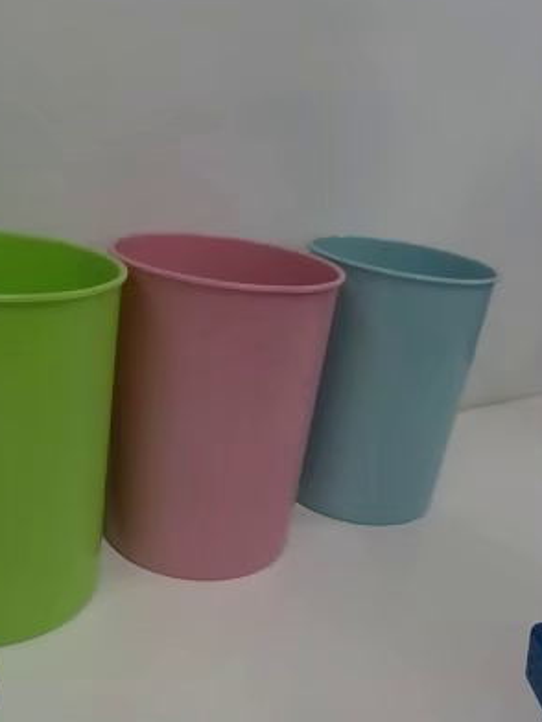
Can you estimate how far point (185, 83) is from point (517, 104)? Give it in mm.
About 407 millimeters.

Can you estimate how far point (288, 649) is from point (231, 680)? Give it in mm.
About 51 millimeters.

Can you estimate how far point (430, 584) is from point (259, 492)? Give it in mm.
About 162 millimeters.

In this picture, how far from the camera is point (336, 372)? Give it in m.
About 0.604 meters.

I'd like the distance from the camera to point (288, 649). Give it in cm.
About 46.0 centimeters.

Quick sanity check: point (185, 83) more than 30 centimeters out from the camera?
Yes.

